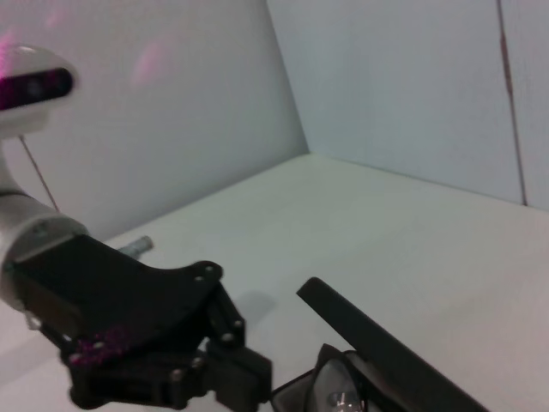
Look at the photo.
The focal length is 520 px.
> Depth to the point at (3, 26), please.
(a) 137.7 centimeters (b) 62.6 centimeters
b
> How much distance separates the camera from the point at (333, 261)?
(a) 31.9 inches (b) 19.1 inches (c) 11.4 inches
b
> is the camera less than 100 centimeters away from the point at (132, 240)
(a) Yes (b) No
a
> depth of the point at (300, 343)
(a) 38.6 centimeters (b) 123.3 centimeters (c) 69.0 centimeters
a
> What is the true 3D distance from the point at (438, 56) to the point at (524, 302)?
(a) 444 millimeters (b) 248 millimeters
b
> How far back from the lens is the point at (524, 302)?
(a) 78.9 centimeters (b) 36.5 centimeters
b
